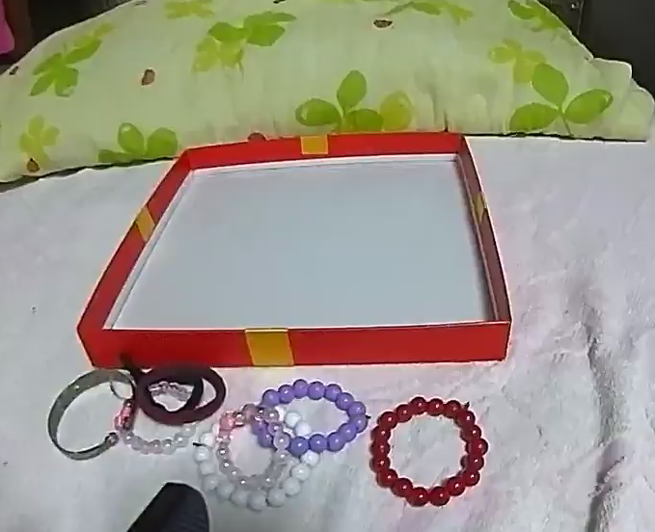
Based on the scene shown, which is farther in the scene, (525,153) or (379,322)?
(525,153)

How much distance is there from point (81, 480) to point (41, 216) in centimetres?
35.4

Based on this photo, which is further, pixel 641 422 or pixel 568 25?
pixel 568 25

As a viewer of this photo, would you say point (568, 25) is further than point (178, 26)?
Yes

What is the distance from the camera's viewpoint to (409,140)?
1.783 ft

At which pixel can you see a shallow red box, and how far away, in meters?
(295, 344), 0.339 meters

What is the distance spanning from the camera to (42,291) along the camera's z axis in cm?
45.6

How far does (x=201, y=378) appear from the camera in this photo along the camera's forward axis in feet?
1.14

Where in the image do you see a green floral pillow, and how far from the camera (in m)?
[286, 63], 0.593 m

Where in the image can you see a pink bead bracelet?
(150, 438)

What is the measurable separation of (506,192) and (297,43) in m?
0.27

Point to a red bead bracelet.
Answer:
[430,448]

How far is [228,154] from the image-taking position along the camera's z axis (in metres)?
0.56

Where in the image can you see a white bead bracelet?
[247, 487]

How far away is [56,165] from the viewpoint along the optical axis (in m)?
0.64

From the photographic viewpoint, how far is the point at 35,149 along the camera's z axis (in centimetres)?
62.9

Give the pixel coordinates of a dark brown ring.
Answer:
(208,385)

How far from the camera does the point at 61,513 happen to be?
28.4 centimetres

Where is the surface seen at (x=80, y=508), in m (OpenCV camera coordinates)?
(-0.141, 0.126, 0.286)

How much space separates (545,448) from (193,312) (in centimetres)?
24.3

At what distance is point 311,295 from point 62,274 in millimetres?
231

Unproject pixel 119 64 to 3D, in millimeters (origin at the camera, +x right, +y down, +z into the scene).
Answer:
(-246, -231, 627)

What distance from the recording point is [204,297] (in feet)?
1.35
